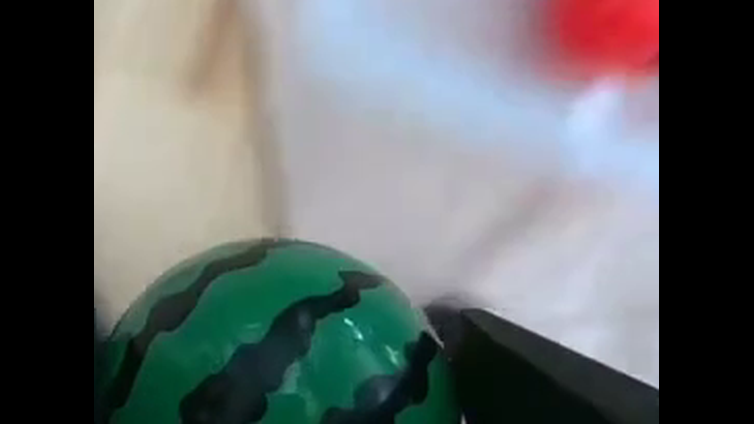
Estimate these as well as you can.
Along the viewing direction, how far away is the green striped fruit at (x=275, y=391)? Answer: 8.8 cm
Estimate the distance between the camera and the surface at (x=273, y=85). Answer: 23.0 cm
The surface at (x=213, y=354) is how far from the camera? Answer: 8.9 cm
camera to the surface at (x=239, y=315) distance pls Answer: 9.2 cm
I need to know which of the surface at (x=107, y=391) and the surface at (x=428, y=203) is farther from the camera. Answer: the surface at (x=428, y=203)
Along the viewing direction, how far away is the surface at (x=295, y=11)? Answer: 23.4 cm
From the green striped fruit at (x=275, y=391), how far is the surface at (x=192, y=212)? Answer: 13.9 cm
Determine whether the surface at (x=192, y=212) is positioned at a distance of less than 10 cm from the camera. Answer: no
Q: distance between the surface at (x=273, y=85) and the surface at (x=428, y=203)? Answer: 7.0 cm
